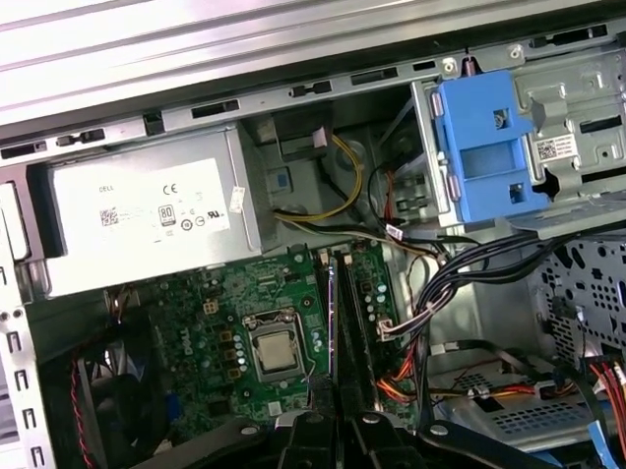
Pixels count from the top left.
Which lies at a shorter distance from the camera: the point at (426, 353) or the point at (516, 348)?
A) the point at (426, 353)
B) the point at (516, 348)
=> A) the point at (426, 353)
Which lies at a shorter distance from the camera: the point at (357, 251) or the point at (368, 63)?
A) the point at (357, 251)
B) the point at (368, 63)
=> B) the point at (368, 63)
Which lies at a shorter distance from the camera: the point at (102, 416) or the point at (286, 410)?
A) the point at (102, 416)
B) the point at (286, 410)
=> A) the point at (102, 416)
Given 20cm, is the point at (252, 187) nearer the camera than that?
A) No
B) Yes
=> A) No
